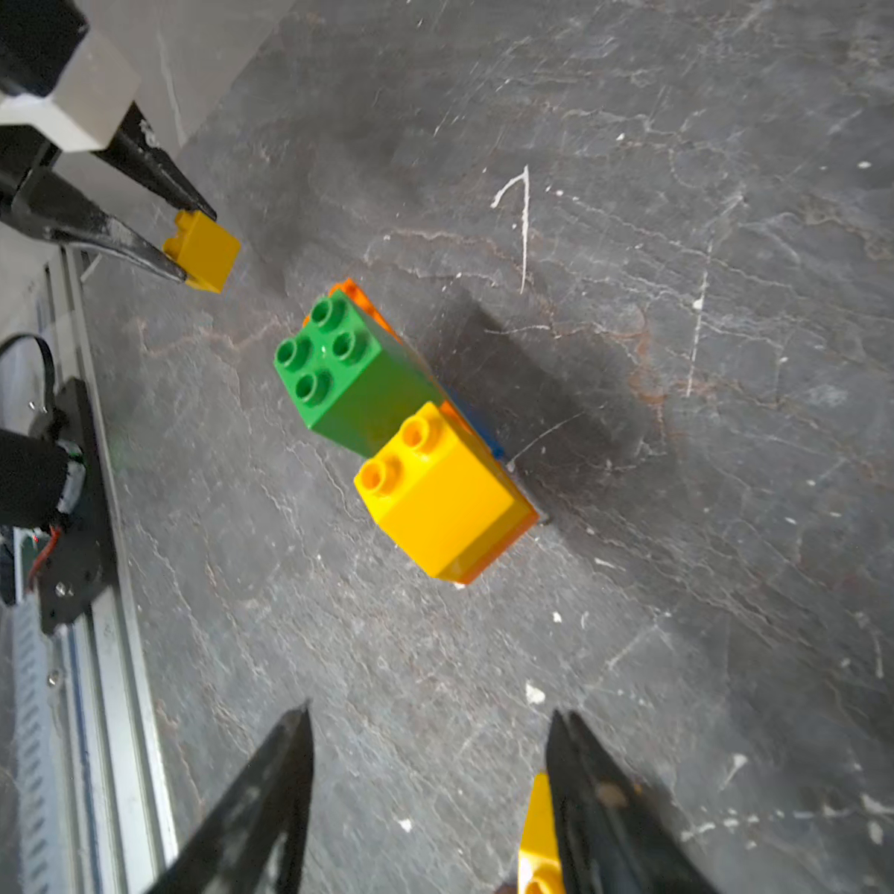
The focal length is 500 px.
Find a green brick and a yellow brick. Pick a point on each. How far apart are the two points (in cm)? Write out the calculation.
Green brick: pixel (355, 383), depth ≈ 14.5 cm
Yellow brick: pixel (202, 246), depth ≈ 28.4 cm
Difference across the image ≈ 14.1 cm
Depth difference = 28.4 − 14.5 = 13.9 cm
Straight-line distance = √(difference across the image² + depth difference²) = √(14.1² + 13.9²) = 19.8 cm
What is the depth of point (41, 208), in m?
0.224
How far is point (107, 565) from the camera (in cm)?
33.7
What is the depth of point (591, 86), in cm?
25.3
